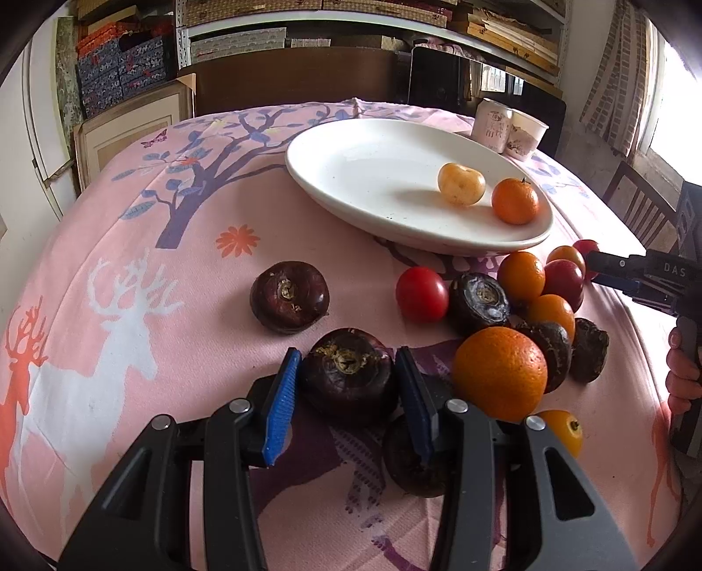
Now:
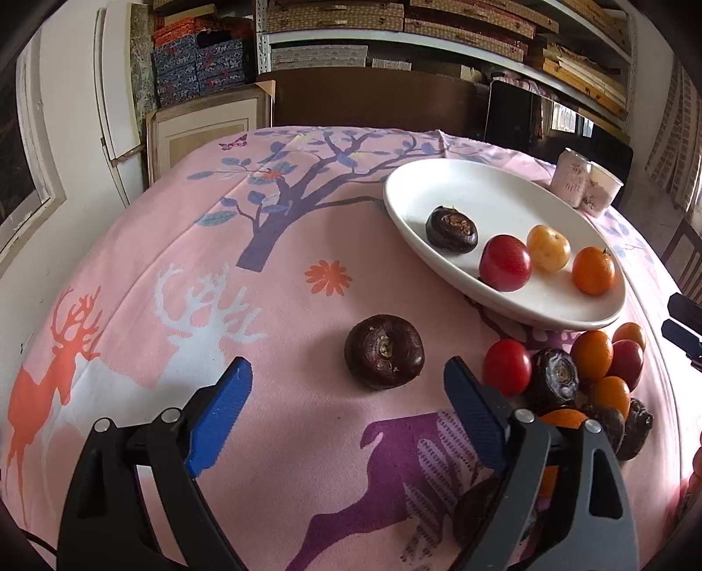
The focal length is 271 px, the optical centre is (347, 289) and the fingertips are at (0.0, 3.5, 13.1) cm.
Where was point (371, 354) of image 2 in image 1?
[272, 298]
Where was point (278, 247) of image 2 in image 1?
[192, 223]
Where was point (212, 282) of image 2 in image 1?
[135, 267]
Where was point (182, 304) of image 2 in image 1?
[110, 292]
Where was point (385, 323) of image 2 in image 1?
[285, 268]
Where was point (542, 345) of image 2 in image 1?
[463, 273]
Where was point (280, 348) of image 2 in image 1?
[196, 312]
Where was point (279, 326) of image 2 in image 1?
[194, 292]
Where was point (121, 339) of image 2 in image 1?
[63, 338]
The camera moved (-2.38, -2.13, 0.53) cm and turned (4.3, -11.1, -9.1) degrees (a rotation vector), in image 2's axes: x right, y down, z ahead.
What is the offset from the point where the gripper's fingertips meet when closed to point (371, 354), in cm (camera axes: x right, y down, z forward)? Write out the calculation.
In image 1: (272, 298)
Lens distortion: small
Without the rotation = (272, 298) rotated by (-4.3, 11.1, 9.1) degrees = (324, 310)
Shift in x = 324 − 371 = -47 px
Pixels from centre = 324 − 347 = -23 px
Depth = (focal length × move right − pixels from centre × move ahead) ÷ shift = (271 × (-2.38) − (-23) × 0.53) ÷ (-47) = (-644.98 − (-12.19)) ÷ (-47) = -632.79 ÷ (-47) = 13.5 cm
Right of the camera = (x − centre x) × depth ÷ focal length = (371 − 347) × 13.5 ÷ 271 = 1.2 cm
Down from the camera = (y − centre y) × depth ÷ focal length = (354 − 289) × 13.5 ÷ 271 = 3.2 cm
From the fingertips = (right, down, depth) − fingertips = (1.2, 3.2, 13.5) − (0.0, 3.5, 13.1) = (1.2, -0.3, 0.4) cm
Would the fingertips close on that exact spot? yes
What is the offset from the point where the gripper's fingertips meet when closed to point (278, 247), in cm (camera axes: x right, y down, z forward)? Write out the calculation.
In image 1: (192, 223)
Lens distortion: too large to triangulate
Depth ≈ 21.0 cm
Right of the camera ≈ -5.5 cm
Down from the camera ≈ -3.3 cm
From the fingertips = (right, down, depth) − fingertips = (-5.5, -3.3, 21.0) − (0.0, 3.5, 13.1) = (-5.5, -6.8, 7.9) cm
Would the fingertips close on that exact spot? no
